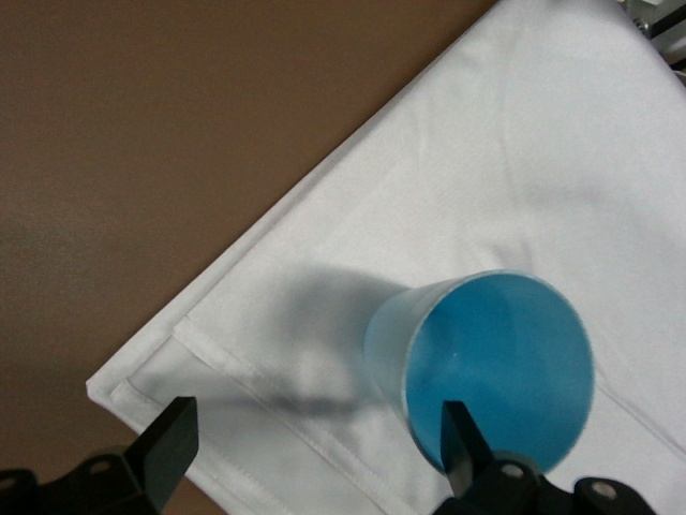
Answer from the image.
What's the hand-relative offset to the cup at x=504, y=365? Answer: 0.081 m right, then 0.014 m up, then 0.024 m forward.
